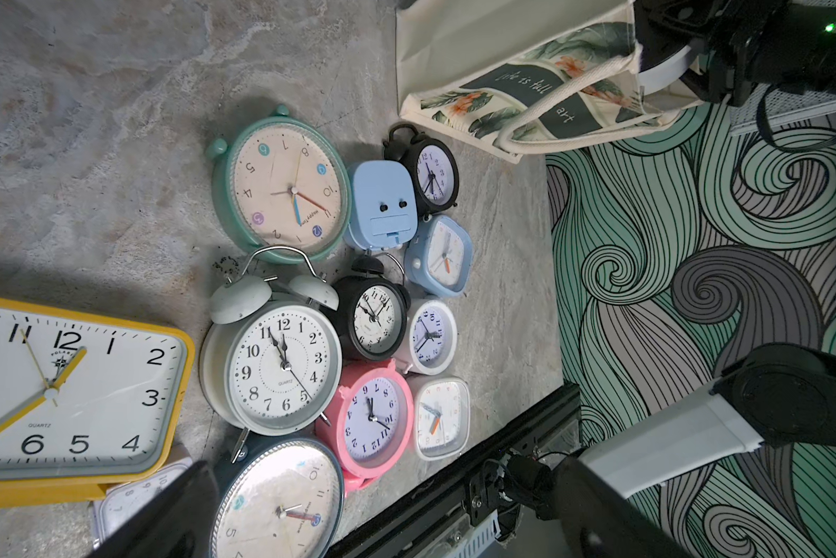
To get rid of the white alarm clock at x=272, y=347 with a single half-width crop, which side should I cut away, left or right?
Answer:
Left.
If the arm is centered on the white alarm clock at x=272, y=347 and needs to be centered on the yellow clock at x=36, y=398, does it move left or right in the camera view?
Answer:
Left.
